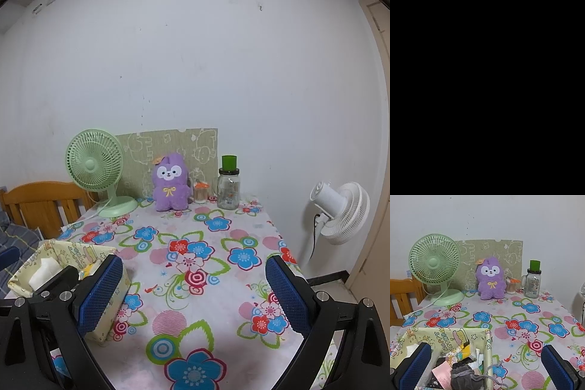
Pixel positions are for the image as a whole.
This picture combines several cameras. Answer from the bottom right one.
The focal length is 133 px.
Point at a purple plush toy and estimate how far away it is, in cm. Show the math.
Location: (490, 278)
Edge pixels: (478, 281), (504, 276)
Span in pixels = √((504 − 478)² + (281 − 276)²) = 26 px
True span ≈ 13.2 cm
Depth = focal length × true span ÷ span in pixels = 133 × 13.2 ÷ 26 = 67.5 cm
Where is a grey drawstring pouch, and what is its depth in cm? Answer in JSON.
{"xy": [466, 378], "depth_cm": 20.1}
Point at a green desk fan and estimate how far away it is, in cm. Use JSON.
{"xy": [435, 265], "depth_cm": 46.7}
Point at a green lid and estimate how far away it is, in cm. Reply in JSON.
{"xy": [535, 265], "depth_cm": 58.1}
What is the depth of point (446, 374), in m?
0.227
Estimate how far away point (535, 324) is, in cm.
44.8
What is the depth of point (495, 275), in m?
0.626
